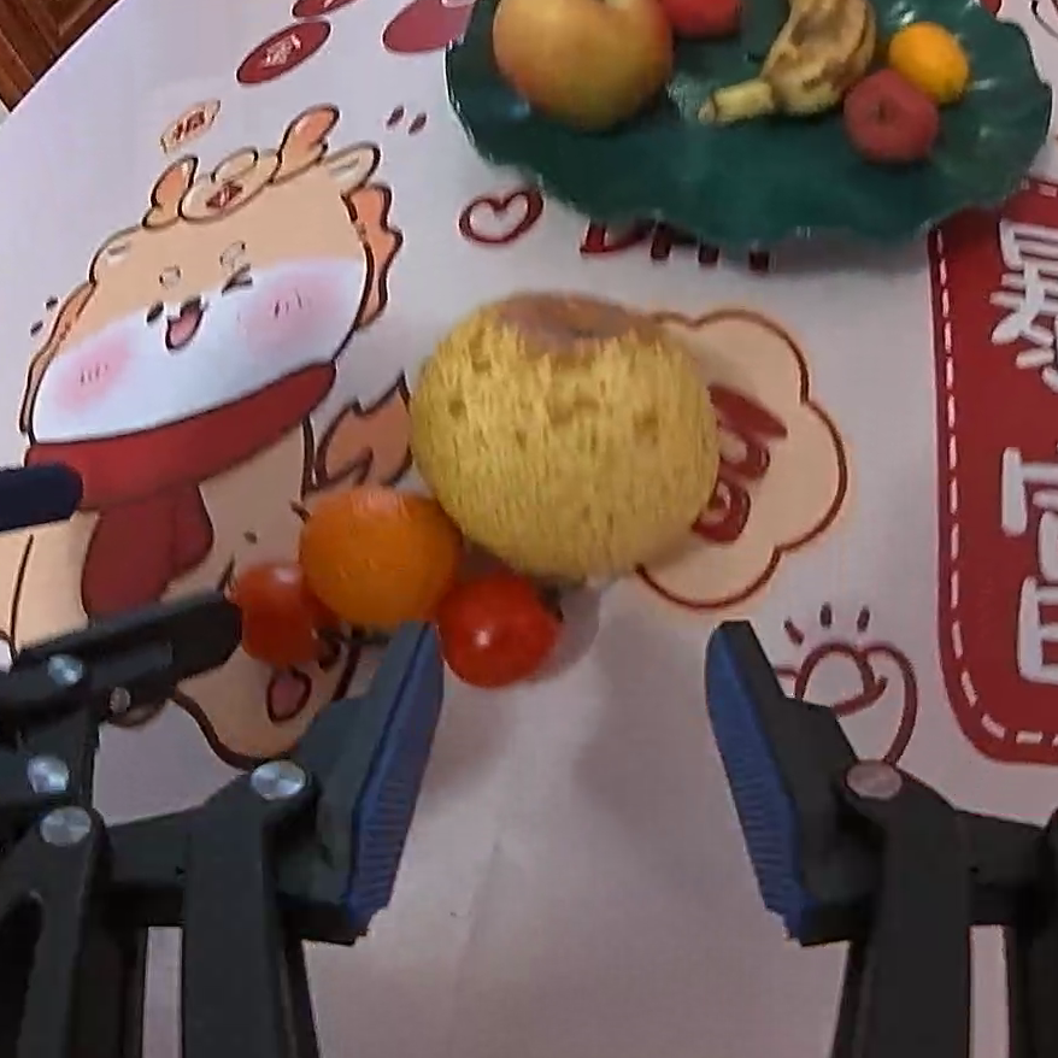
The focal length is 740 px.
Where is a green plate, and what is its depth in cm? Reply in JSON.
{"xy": [760, 181], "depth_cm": 23.2}
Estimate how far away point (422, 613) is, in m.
0.161
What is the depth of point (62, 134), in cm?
36.8
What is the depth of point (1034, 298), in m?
0.204
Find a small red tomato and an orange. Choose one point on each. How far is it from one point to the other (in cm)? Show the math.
Small red tomato: pixel (499, 632), depth: about 15.9 cm
Orange: pixel (378, 556), depth: about 15.9 cm
Offset in the image plane: about 3.2 cm
Depth offset = 15.9 - 15.9 = 0.0 cm
Straight-line distance = sqrt(offset in the image plane^2 + depth offset^2) = sqrt(3.2^2 + 0.0^2) = 3.2 cm
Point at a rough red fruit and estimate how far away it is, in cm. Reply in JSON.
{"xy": [700, 1], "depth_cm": 25.8}
